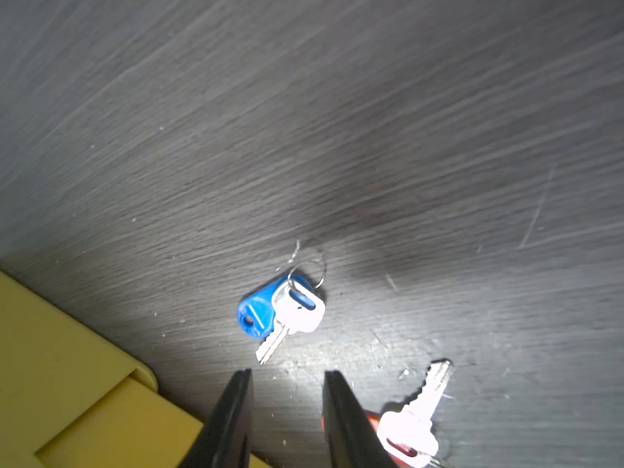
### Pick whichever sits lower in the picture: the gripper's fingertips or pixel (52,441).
In the picture, pixel (52,441) appears lower than the gripper's fingertips.

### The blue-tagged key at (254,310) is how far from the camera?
Somewhere near 5.7 inches.

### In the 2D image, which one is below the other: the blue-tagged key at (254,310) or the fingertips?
The fingertips appear below the blue-tagged key at (254,310) in the 2D image.

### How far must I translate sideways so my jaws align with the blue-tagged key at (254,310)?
That's 0.9 inches left.

